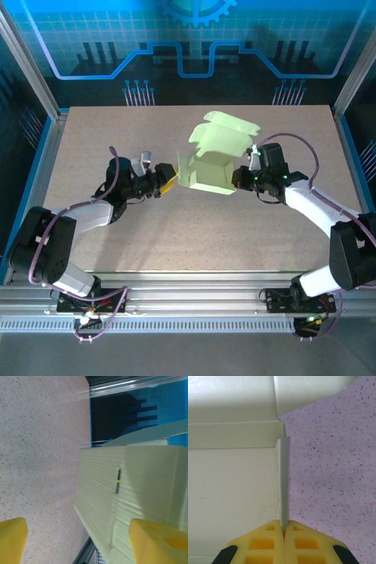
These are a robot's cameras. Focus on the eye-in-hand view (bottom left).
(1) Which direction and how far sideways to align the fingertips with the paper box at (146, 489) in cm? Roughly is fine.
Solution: right: 4 centimeters
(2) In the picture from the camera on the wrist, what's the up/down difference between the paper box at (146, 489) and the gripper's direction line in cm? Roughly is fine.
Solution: up: 2 centimeters
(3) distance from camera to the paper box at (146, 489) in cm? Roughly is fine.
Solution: 10 centimeters
